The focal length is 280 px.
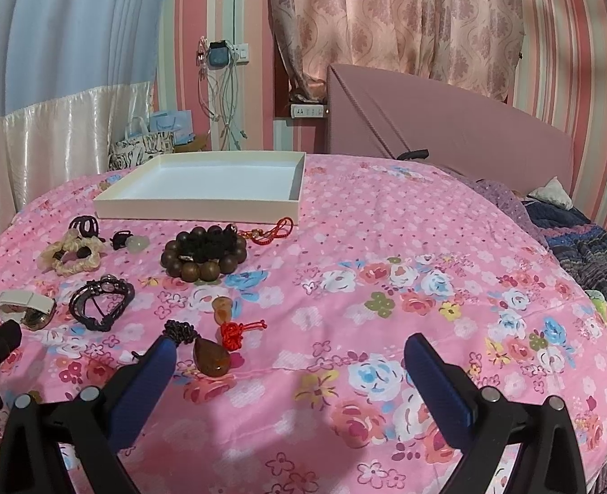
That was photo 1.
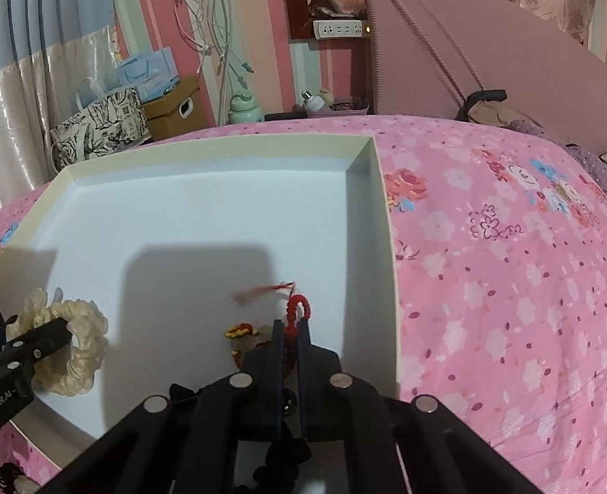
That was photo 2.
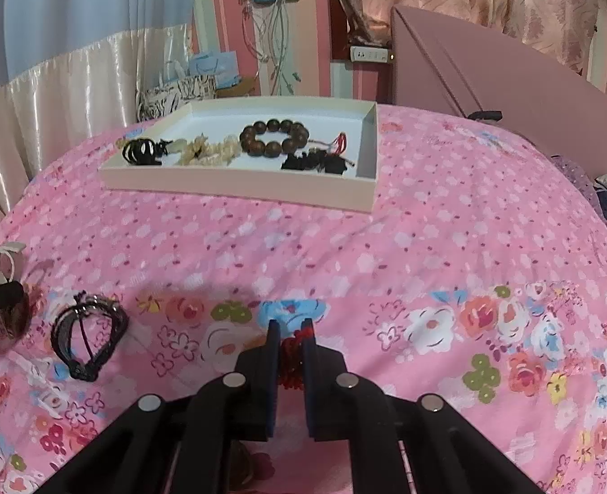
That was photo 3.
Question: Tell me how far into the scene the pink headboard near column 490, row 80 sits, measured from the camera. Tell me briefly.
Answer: Roughly 76.2 cm from the viewpoint.

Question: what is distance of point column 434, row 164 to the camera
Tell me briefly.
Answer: Close to 29.4 cm.

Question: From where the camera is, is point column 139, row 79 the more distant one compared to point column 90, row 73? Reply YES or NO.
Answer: YES

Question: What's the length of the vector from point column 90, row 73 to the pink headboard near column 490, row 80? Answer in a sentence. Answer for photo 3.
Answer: That's roughly 132.4 cm.

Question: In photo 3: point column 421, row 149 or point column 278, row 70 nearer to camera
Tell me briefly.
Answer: Going with point column 421, row 149.

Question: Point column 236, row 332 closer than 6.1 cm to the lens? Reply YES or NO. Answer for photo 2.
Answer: NO

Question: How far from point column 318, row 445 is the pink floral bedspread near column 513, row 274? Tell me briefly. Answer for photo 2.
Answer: Around 14.8 cm, point to point.

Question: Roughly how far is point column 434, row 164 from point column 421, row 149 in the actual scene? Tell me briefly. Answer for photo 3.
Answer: Best guess: 4.1 cm.

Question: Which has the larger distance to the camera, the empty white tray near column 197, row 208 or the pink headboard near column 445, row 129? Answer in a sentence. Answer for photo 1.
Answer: The farther one is the pink headboard.

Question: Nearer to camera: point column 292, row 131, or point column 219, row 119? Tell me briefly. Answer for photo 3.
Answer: Closer: point column 292, row 131

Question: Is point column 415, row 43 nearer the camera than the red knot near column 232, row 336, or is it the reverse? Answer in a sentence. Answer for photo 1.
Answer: I'd say the red knot near column 232, row 336.

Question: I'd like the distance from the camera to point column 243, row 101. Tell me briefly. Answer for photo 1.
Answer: Estimated at 109.2 cm.

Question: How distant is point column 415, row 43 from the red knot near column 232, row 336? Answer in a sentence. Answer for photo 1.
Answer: The distance is about 141.0 cm.

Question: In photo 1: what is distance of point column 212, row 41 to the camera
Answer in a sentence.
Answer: Point column 212, row 41 sits about 91.3 cm away.

